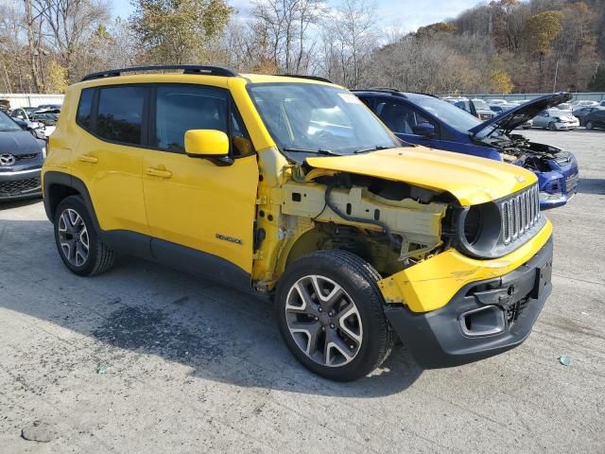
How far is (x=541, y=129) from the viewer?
28.4 metres

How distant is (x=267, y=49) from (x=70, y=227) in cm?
2997

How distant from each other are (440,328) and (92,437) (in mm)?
1975

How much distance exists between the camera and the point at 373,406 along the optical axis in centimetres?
285

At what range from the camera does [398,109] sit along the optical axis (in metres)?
7.20

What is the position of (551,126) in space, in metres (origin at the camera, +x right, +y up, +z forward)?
(14.22, 5.75, 27.38)

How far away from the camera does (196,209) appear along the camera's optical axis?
360 centimetres

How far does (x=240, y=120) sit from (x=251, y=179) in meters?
0.45

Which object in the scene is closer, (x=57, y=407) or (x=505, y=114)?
(x=57, y=407)

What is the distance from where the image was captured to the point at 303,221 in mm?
3232

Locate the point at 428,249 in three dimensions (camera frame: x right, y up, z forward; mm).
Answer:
(713, -126, 2709)

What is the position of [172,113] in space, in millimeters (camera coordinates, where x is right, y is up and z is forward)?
(-1037, 902, 3826)

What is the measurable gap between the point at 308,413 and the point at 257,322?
1211 mm

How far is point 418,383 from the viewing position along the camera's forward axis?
3.07 meters

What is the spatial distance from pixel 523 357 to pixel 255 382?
187 centimetres

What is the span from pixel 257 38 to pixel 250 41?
0.54m

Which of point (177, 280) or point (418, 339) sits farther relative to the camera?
point (177, 280)

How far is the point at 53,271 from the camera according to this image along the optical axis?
500 cm

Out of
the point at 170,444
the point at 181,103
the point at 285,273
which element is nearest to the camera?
the point at 170,444

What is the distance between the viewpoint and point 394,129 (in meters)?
7.19

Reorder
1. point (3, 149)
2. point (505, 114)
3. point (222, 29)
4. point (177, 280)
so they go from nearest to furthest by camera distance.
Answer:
point (177, 280) < point (505, 114) < point (3, 149) < point (222, 29)

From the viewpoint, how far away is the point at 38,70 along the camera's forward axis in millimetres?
44781

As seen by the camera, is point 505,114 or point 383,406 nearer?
point 383,406
